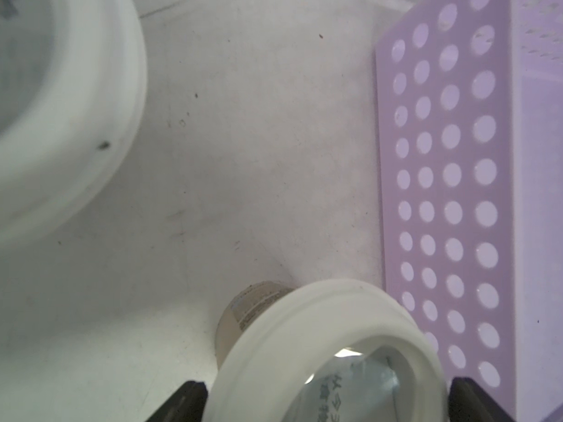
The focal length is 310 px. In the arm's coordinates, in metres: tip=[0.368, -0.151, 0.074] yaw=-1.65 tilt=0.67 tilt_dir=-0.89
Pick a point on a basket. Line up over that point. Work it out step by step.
Basket: pixel (438, 155)
Going straight down, the gripper lands at: (258, 330)
Gap right in the image ≈ 0.063 m
Gap up in the image ≈ 0.073 m
Image right, in the arm's axes = (cos(yaw), sin(yaw)) = (cos(-1.65), sin(-1.65)) = (-0.079, -0.997)
Image up, in the arm's axes = (-sin(yaw), cos(yaw)) = (0.997, -0.079)
Move = gap right * image right + gap up * image up = 0.063 * (-0.079, -0.997) + 0.073 * (0.997, -0.079) = (0.068, -0.069) m
New position = tip + move = (0.368, -0.151) + (0.068, -0.069) = (0.436, -0.220) m
Distance to move = sqrt(0.068^2 + (-0.069)^2) = 0.097 m
Lined up before moving (within 0.02 m)? 0.097 >= 0.02, so no
